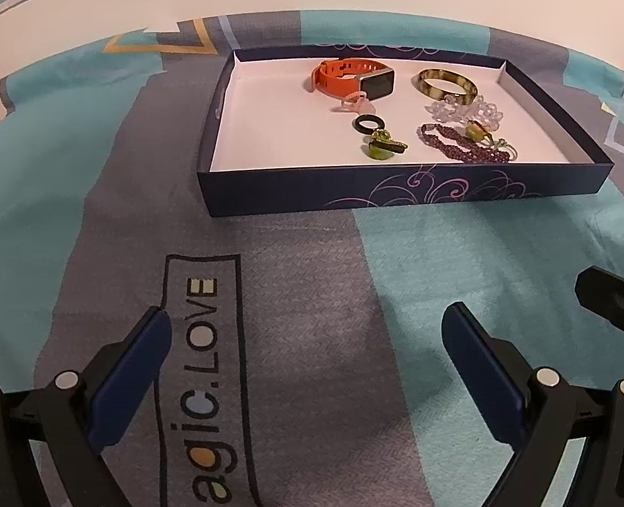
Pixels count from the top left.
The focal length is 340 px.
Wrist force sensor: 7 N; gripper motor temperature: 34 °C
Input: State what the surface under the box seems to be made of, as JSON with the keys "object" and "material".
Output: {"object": "surface under the box", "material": "fabric"}
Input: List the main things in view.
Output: shallow box, smartwatch, bracelets, rings, patterned fabric, gripper fingers
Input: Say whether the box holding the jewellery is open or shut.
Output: The box is open, with its contents showing.
Input: At what distance from the camera does the shallow dark blue box located at column 413, row 186 appear (inches)?
Output: 6.9 inches
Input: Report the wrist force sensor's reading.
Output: The wrist force sensor reads 7 N.
Input: Relative to the camera, is the spot at column 81, row 347 farther off than the spot at column 39, row 218? Yes or no?
Output: No
Input: Find the distance between the spot at column 235, row 100 and the shallow dark blue box located at column 413, row 186. Use inches.
Output: 6.7 inches
